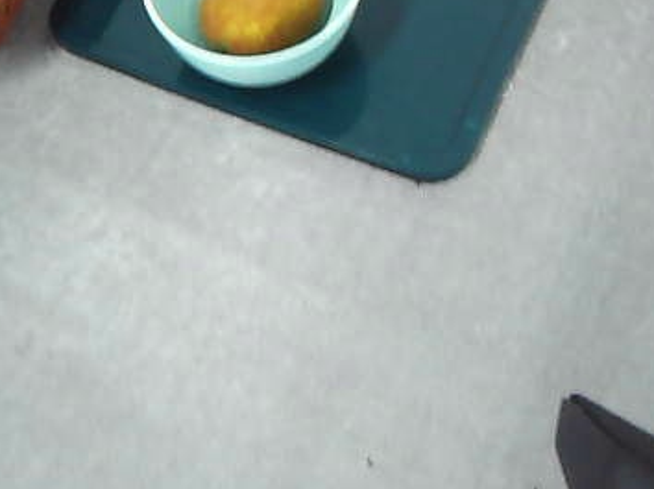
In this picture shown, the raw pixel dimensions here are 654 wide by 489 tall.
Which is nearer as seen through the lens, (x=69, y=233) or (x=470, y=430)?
(x=470, y=430)

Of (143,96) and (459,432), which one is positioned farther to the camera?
(143,96)

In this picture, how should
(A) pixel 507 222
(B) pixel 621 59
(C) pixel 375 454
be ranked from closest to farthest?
(C) pixel 375 454 < (A) pixel 507 222 < (B) pixel 621 59

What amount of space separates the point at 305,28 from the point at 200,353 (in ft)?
0.605

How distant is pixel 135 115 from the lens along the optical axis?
47.2cm

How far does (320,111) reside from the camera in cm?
46.5

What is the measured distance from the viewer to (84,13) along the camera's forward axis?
0.495 m

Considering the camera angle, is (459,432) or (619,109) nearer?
(459,432)

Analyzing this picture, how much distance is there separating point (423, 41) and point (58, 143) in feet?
0.714

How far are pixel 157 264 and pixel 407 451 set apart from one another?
0.158 m

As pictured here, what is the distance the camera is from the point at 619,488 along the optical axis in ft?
0.354

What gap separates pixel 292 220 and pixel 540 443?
16.3 cm

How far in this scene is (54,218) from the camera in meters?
0.449

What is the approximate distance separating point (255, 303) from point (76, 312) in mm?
94

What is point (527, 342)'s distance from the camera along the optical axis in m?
0.417

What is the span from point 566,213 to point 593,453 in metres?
0.342

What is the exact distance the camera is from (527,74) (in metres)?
0.474

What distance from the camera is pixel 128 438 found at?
0.403m

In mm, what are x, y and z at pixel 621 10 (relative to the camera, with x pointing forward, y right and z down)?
(488, 166, -133)

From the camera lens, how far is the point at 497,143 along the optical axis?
0.458m

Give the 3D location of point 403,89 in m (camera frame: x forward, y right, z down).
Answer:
(0.468, 0.043, -0.087)

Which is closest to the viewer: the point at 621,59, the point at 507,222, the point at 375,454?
the point at 375,454

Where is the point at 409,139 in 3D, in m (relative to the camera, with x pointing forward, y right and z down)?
(0.456, 0.044, -0.057)
